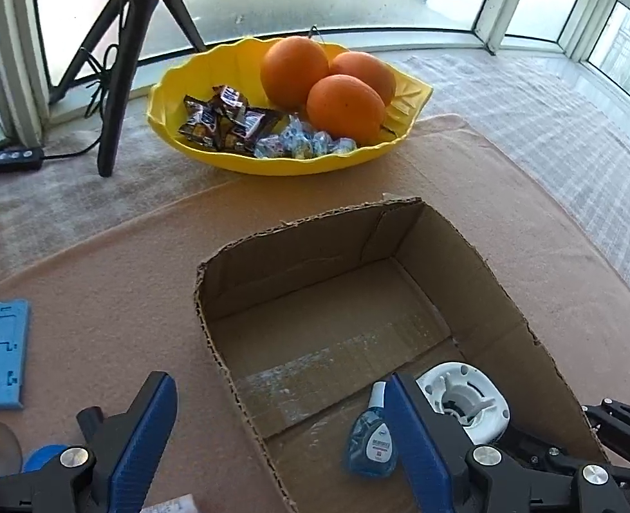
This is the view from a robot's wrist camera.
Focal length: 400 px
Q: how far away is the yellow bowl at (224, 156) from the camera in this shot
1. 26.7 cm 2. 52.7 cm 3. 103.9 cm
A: 1
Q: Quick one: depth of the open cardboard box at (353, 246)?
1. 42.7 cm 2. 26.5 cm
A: 2
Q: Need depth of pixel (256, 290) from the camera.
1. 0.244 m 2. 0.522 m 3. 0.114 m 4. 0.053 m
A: 1
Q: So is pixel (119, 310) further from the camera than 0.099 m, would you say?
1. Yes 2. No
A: 1
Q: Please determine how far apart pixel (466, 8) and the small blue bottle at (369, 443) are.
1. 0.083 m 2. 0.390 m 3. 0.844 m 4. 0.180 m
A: 3
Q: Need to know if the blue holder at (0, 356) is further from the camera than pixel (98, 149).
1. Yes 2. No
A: 2
